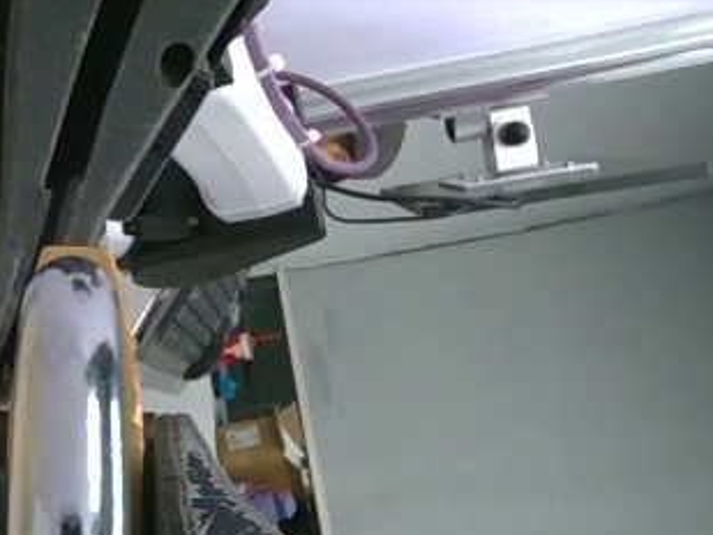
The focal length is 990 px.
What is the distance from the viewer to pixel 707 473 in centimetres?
321.2

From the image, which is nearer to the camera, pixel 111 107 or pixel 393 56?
pixel 111 107

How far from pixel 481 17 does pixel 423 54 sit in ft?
0.181

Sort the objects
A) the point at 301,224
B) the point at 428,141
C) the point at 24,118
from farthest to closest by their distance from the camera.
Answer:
1. the point at 428,141
2. the point at 301,224
3. the point at 24,118

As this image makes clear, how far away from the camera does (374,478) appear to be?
10.319 ft

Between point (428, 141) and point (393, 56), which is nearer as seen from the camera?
point (393, 56)

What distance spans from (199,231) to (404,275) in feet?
9.795

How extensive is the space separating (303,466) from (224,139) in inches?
107.84

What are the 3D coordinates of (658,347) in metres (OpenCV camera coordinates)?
(0.932, 0.254, 3.435)

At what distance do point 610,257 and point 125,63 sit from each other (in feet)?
11.556

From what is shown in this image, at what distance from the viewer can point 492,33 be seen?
88.2cm

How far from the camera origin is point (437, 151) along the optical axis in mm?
943

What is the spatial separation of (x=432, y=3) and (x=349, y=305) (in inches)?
104.38

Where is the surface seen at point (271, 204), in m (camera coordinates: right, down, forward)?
(-0.047, -0.034, 0.538)

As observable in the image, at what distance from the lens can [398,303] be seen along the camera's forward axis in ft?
11.415

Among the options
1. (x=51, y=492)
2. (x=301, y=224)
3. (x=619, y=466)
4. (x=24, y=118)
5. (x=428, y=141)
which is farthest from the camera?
(x=619, y=466)

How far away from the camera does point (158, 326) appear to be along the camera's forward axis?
81.1cm

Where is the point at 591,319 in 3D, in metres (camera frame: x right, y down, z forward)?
(0.741, 0.170, 3.483)

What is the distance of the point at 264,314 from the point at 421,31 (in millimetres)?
2588

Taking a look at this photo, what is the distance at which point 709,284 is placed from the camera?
3.563 metres

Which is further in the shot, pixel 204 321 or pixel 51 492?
pixel 204 321

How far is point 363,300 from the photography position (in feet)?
11.420

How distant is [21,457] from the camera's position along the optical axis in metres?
0.101
